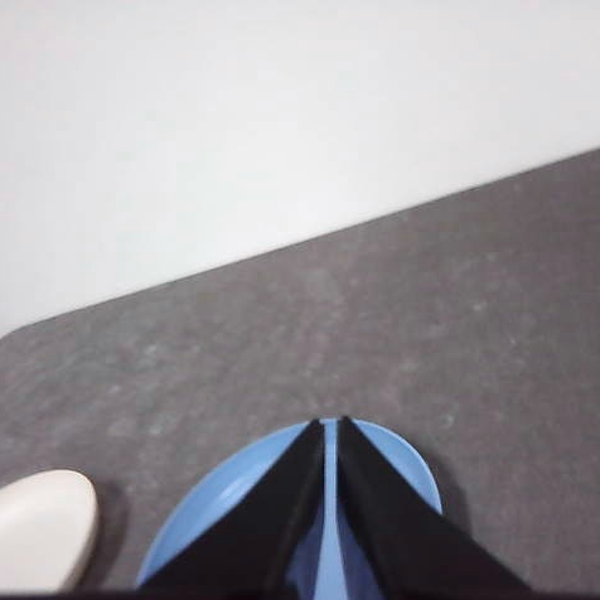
1. Estimate depth: the blue plate at [221, 490]. In centimeters, please. A rough figure will do.
The z-distance from the camera to the blue plate at [221, 490] is 42 centimeters.
2. In the photo, does the blue plate at [221, 490] appear to the left of the hand? Reply YES or NO.
YES
3. up or down in the cam view to aim at the blue plate at [221, 490]
For pointing at the blue plate at [221, 490], the required shift in the wrist image is down.
